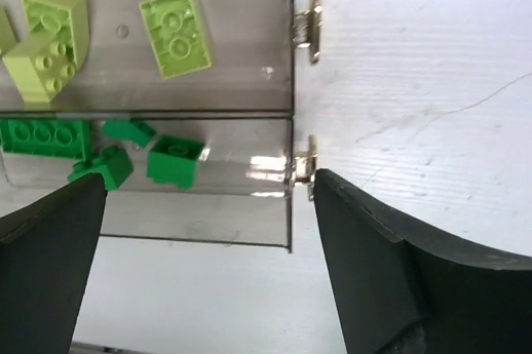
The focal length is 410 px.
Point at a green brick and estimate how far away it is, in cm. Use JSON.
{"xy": [174, 21], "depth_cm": 24.3}
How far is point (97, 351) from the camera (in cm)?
36.6
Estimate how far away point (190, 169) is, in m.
0.259
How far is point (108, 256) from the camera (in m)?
0.331
